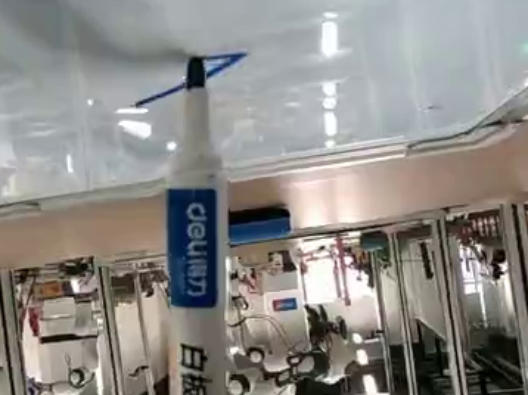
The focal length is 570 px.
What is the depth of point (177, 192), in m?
0.129
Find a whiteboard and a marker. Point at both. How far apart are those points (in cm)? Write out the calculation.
Whiteboard: at (22, 11), depth ≈ 10.7 cm
Marker: at (195, 320), depth ≈ 13.2 cm
Gap across the image ≈ 6.9 cm
Depth gap = 13.2 - 10.7 = 2.5 cm
Straight-line distance = sqrt(gap across the image^2 + depth gap^2) = sqrt(6.9^2 + 2.5^2) = 7.3 cm
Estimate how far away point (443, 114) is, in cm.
24.2
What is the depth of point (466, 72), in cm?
18.8
